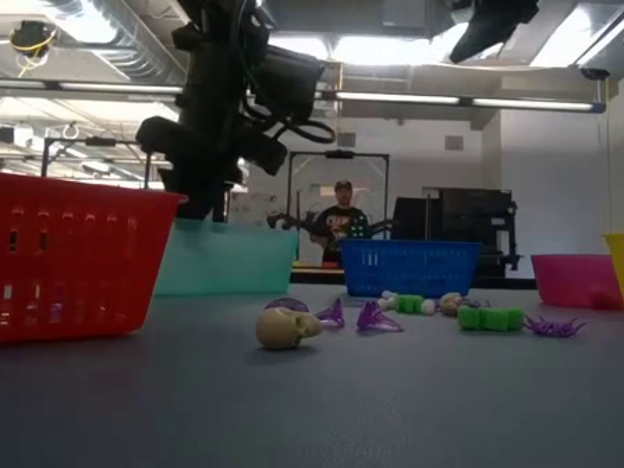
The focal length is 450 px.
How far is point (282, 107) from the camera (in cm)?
49.4
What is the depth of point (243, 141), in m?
0.455
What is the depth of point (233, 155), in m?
0.488
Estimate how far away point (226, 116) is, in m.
0.461
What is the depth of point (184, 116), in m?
0.452
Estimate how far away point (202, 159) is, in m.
0.385
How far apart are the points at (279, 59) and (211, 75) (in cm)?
7.4
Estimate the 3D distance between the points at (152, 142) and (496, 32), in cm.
34.9
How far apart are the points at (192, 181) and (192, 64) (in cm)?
11.8
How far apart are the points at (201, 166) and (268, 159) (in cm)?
6.4
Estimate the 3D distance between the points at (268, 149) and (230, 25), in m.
0.136
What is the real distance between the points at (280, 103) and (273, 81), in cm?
2.5
